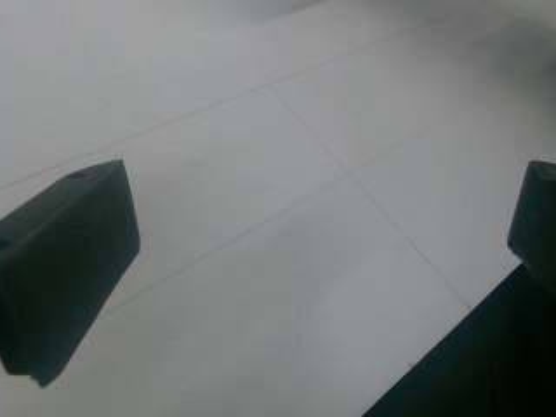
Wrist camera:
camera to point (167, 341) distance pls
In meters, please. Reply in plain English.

Its depth is about 0.181 meters.

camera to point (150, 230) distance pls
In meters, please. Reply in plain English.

Its depth is about 0.208 meters.

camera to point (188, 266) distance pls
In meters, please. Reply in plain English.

Its depth is about 0.200 meters.

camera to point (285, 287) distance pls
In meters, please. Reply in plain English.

Its depth is about 0.200 meters.

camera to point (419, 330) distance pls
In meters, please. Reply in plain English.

Its depth is about 0.196 meters.

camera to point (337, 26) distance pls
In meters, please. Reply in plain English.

Its depth is about 0.323 meters.

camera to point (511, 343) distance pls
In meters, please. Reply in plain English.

0.199 meters from the camera.

